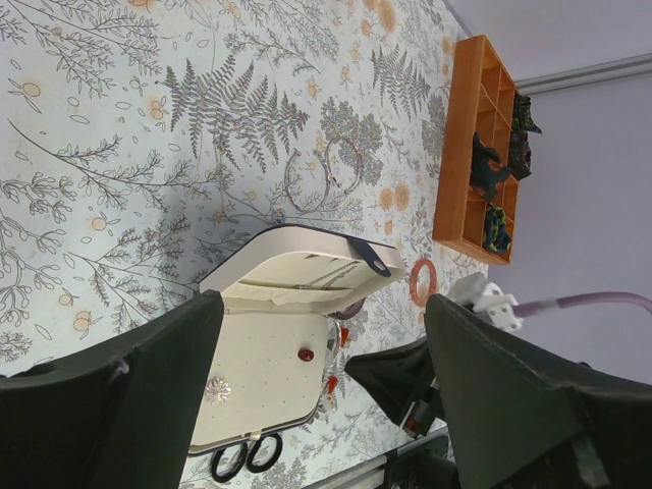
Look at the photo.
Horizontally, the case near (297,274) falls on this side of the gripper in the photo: left
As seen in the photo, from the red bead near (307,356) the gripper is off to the right.
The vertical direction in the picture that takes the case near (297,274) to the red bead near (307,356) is down.
